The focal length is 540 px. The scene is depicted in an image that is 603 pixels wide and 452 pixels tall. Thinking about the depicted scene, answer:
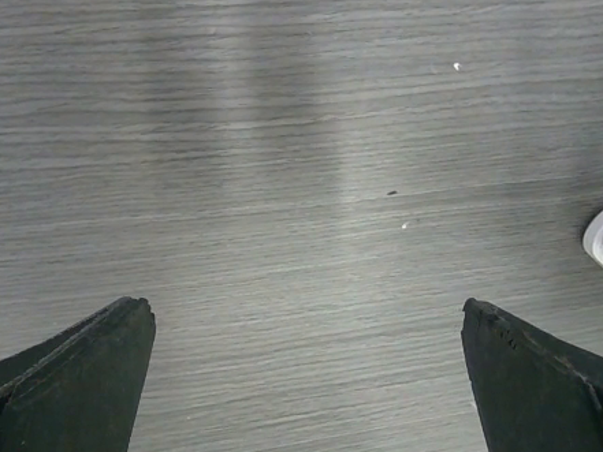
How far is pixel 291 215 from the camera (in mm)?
237

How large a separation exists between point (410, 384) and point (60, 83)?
0.213 meters

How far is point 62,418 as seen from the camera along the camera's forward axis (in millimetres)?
95

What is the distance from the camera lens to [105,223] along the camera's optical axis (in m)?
0.225

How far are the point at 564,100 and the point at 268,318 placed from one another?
0.550ft

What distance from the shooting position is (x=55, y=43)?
0.202 m

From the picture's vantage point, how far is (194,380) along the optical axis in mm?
255

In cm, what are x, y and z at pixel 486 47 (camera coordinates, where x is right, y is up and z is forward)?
(7.8, 7.6, 22.7)

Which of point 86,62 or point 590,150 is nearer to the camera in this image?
point 86,62

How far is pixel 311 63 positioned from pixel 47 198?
0.119m

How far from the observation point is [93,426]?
10.8 centimetres

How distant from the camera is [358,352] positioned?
265 millimetres

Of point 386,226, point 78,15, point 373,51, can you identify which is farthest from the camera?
point 386,226

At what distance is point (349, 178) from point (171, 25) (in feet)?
0.308

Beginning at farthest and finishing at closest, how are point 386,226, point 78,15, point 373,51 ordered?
1. point 386,226
2. point 373,51
3. point 78,15

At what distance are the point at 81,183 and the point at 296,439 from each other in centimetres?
16.4

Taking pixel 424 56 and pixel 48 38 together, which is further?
pixel 424 56

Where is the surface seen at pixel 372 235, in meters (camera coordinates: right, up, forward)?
(0.033, -0.005, 0.246)

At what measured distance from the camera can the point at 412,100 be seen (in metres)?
0.229

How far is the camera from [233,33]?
0.210 metres

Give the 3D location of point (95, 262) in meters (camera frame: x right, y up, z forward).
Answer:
(-0.088, -0.016, 0.230)

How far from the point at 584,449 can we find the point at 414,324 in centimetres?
18.5

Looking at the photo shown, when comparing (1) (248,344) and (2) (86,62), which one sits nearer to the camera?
(2) (86,62)
